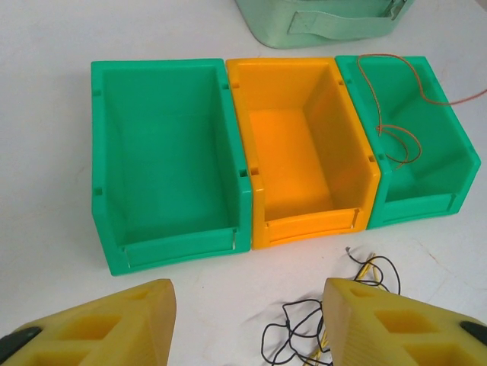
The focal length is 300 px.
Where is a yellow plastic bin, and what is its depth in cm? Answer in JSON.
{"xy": [313, 168], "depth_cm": 35.0}
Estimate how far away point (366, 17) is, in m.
0.398
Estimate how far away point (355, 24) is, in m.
0.398
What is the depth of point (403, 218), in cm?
30.8
